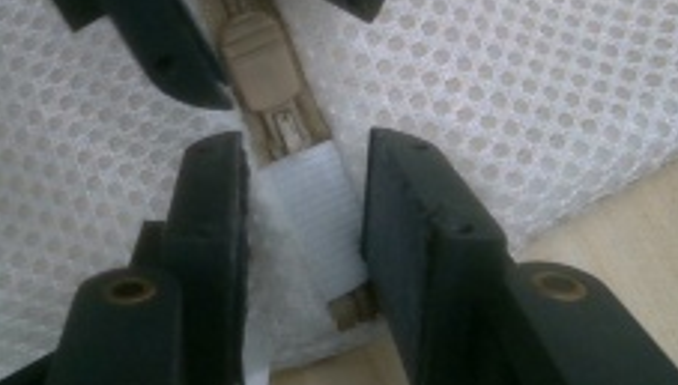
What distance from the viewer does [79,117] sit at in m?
0.113

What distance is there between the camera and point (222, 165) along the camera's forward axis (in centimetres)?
8.5

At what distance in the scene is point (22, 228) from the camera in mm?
95

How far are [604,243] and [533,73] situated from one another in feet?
0.108

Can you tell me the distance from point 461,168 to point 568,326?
0.050m

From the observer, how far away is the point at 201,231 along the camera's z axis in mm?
70

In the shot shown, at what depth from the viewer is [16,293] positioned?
9.3 cm

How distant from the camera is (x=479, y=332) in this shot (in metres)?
0.072

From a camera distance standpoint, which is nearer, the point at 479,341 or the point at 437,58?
the point at 479,341

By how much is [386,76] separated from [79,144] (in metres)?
0.056

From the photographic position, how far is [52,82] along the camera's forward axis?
0.371 feet

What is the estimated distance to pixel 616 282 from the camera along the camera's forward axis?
12.4cm

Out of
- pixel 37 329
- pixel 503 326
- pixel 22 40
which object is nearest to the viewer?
pixel 503 326

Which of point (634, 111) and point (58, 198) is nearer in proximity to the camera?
point (58, 198)

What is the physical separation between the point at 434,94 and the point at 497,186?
0.066 feet

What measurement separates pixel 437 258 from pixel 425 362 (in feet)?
0.041

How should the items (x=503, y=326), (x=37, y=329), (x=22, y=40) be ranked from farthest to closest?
(x=22, y=40) > (x=37, y=329) > (x=503, y=326)

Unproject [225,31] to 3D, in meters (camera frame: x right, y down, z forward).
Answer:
(-0.021, -0.029, 0.115)

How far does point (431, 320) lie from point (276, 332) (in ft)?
0.110

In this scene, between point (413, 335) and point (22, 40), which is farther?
point (22, 40)

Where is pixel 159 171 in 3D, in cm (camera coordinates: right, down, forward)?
(-2.9, -0.3, 10.2)

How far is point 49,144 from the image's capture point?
0.106m

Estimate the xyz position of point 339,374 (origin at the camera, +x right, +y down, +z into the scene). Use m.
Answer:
(0.000, 0.031, 0.113)
